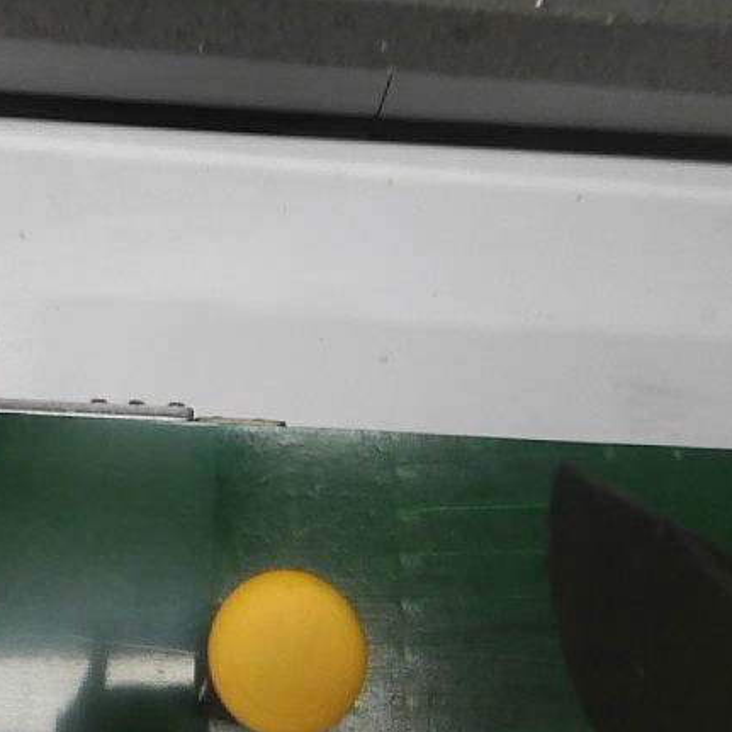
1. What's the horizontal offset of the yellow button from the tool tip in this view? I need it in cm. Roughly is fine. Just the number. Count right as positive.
1
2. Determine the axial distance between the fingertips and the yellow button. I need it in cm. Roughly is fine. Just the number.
7
